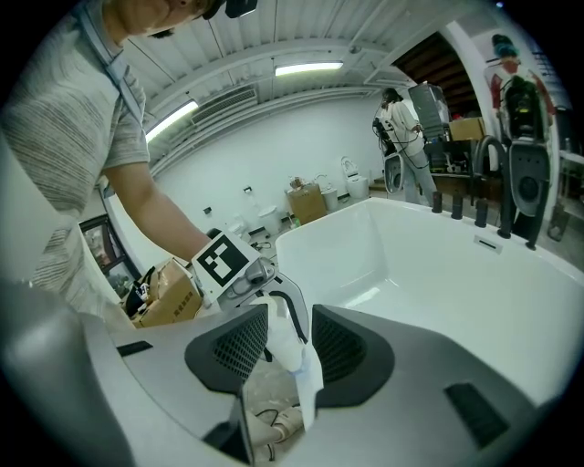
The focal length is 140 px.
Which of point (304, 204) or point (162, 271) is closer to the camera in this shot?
point (162, 271)

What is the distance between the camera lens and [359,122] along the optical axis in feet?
8.733

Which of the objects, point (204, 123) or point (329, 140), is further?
point (329, 140)

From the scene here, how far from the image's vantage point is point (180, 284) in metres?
1.234

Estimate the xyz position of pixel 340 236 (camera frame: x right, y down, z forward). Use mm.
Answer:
(336, -7, 840)

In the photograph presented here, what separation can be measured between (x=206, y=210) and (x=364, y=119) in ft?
15.223

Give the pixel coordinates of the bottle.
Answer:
(284, 337)

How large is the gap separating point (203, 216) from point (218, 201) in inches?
22.12

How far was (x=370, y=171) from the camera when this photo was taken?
123.00 inches

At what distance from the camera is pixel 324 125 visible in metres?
2.651

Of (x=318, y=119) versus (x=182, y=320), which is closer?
(x=182, y=320)

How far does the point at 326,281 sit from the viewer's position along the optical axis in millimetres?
837

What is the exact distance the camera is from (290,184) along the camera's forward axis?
281.1cm

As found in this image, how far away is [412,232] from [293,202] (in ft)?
7.169

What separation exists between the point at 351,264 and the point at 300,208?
1.847 metres

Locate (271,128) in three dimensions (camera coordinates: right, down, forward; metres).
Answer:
(-0.365, -2.459, 2.596)

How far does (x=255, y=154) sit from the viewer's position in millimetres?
2774

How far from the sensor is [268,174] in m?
2.957
